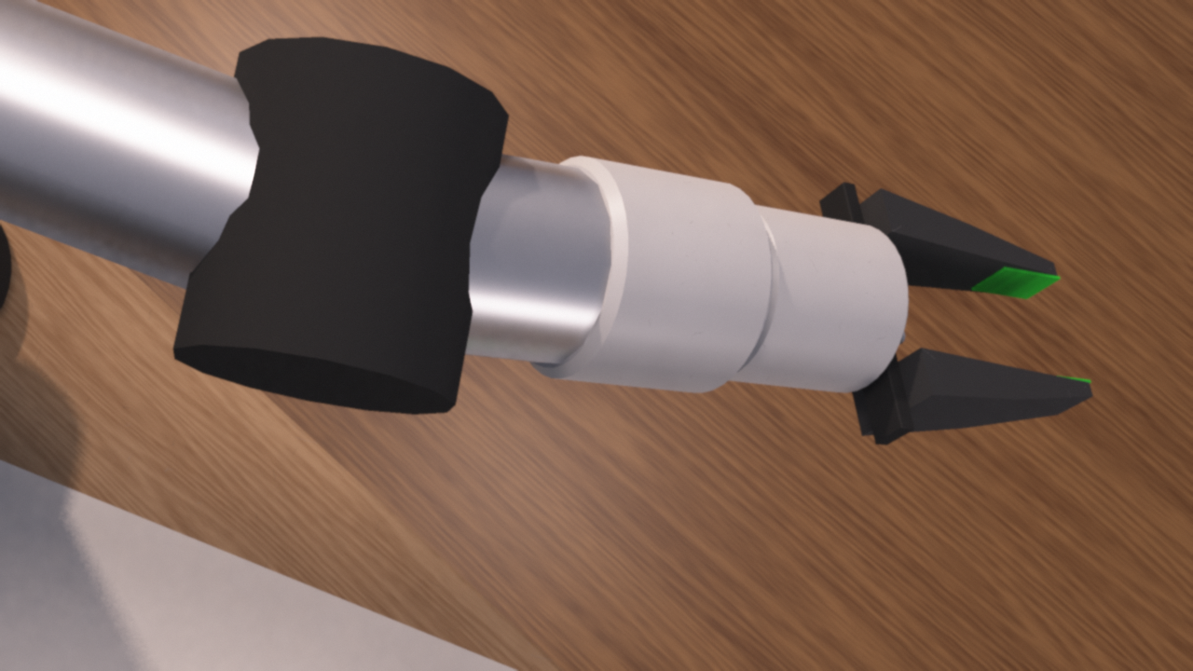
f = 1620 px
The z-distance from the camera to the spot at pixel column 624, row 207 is 47.1 centimetres.
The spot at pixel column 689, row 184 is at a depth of 49.7 centimetres.
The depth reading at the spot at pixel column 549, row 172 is 47.2 centimetres.
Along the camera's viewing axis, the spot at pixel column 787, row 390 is 162.3 centimetres out.
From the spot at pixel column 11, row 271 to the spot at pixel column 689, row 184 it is 50.0 centimetres.
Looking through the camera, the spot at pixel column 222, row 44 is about 169.1 centimetres away.
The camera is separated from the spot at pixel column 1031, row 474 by 160.9 centimetres.
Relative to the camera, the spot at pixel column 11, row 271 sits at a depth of 86.4 centimetres.
